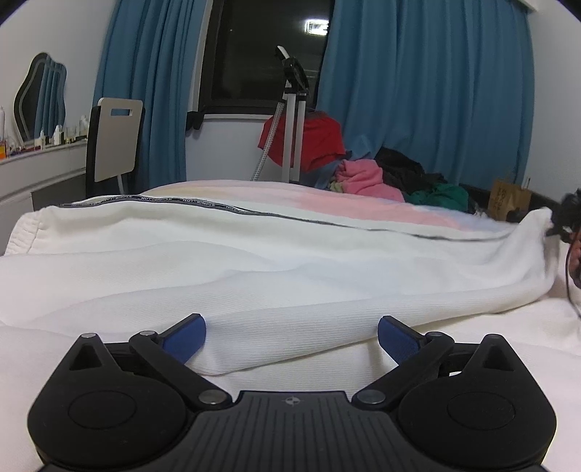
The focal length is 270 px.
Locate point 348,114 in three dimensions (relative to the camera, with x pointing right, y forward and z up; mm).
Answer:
(344, 1475, 815)

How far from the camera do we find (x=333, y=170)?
1460 millimetres

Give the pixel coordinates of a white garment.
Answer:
[254, 269]

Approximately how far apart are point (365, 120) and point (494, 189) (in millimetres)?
973

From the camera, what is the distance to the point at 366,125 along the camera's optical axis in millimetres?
1530

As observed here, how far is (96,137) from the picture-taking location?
0.851 m

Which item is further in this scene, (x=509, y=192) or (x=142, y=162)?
(x=142, y=162)

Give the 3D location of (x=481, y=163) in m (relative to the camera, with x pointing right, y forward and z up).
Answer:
(1.364, 1.524, 0.611)

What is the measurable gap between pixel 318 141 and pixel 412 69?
0.931 m

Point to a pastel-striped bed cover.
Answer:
[363, 203]

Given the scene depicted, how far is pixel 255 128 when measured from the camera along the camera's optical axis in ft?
5.271

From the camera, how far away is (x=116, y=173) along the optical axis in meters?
1.080

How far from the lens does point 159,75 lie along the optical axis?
1330 mm

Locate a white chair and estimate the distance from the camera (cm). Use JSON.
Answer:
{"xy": [114, 142], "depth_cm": 98.6}

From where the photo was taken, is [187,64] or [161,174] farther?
[161,174]

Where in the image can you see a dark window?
(269,51)

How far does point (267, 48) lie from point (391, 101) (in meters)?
0.910

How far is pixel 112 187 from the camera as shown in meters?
1.522

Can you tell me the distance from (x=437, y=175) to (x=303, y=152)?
77.2 centimetres

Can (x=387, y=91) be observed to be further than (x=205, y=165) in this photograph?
No

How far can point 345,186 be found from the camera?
1371mm
